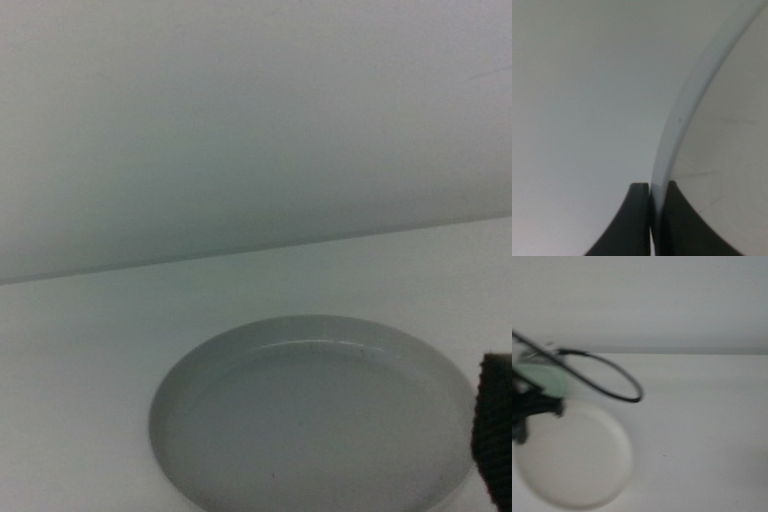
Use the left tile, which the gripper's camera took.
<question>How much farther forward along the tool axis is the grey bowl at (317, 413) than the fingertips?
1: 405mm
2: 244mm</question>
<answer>2</answer>
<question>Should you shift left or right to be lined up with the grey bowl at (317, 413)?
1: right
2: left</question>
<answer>1</answer>
